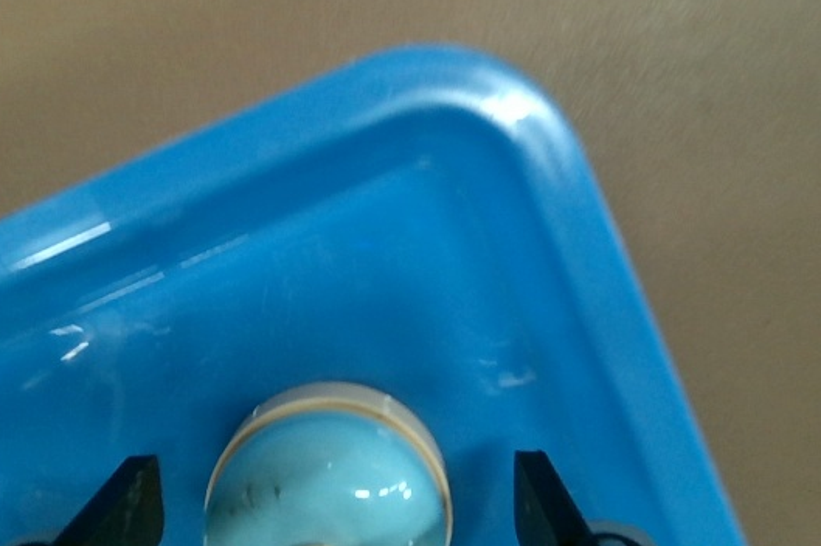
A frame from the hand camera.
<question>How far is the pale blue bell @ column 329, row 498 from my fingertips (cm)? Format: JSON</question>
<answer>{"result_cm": 3.4}</answer>
